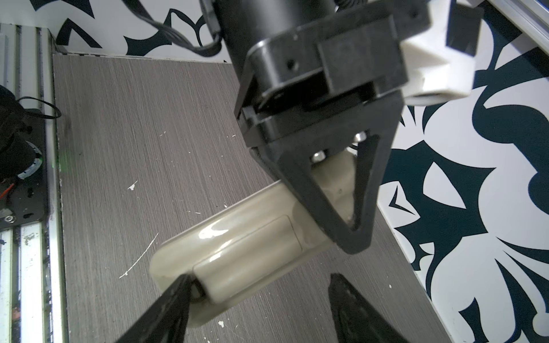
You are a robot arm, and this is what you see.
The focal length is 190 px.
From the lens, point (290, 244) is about 4.2 inches away.
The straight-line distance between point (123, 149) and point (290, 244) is 16.3 inches.
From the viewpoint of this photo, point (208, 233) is 4.0 inches away.
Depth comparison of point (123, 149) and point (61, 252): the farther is point (123, 149).
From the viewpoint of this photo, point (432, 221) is 19.9 inches away.
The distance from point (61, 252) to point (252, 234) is 14.4 inches.
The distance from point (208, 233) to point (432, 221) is 24.8 inches.
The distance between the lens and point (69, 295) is 10.9 inches.
